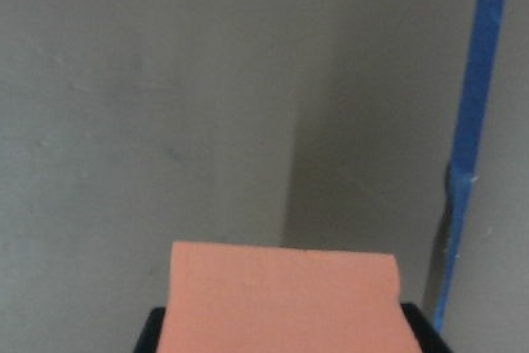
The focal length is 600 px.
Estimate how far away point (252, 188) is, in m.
0.226
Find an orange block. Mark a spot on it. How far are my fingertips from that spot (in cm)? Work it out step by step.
Where the fingertips would meet: at (281, 334), depth ≈ 16.0 cm
Orange block: at (281, 338), depth ≈ 13.6 cm
Ahead = object depth − fingertip depth = 13.6 − 16.0 = -2.4 cm
Right of the fingertips ≈ -0.2 cm
Down from the fingertips ≈ -0.8 cm
Total distance = √(ahead² + right² + down²) = √((-2.4)² + (-0.2)² + (-0.8)²) = 2.5 cm
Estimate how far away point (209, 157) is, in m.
0.224
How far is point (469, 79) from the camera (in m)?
0.218
